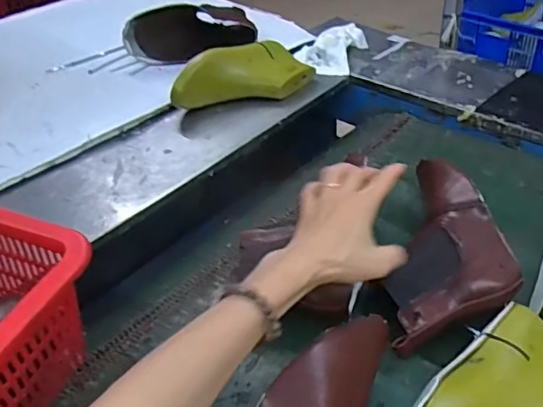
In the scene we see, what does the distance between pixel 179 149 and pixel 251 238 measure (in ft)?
0.904

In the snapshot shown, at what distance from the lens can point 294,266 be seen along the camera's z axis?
440 mm

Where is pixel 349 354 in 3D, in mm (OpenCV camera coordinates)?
(71, 137, 495)

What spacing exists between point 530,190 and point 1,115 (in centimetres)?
82.5

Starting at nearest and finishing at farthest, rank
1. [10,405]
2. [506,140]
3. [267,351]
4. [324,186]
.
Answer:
[10,405] < [324,186] < [267,351] < [506,140]

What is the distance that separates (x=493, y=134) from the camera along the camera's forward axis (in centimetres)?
87.9

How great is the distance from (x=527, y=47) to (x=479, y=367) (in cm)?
184.8

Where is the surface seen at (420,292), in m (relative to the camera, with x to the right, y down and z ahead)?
(0.159, 0.096, 0.581)

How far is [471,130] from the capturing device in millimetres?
901

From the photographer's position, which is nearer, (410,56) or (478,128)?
(478,128)

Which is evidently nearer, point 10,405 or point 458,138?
point 10,405

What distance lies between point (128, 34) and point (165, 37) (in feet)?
0.231

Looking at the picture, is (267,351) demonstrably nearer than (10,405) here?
No

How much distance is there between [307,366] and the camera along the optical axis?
1.577ft

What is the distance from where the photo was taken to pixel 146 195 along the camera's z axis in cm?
79.7

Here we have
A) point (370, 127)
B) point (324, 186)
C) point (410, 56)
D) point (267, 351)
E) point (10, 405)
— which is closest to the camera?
point (10, 405)

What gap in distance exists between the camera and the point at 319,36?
111.8cm

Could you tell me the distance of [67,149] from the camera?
2.949 feet

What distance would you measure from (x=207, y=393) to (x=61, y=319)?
176 mm

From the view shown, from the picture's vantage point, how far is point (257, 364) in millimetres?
596

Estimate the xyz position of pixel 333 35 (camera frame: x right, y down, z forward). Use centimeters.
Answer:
(12.5, -33.8, 110.4)

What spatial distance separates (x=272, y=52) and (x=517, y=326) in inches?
25.47

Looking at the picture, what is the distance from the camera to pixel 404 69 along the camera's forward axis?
41.14 inches
